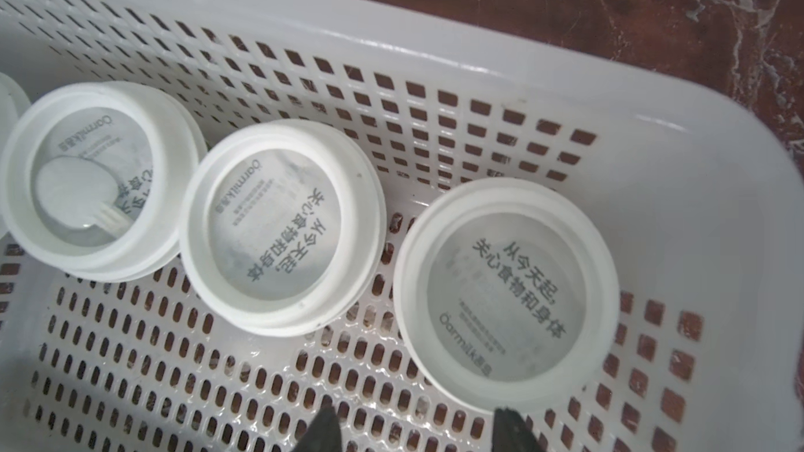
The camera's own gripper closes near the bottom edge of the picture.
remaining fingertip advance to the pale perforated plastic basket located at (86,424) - 82 millimeters.
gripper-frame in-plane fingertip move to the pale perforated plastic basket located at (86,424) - Left by 187 millimeters, down by 113 millimeters.
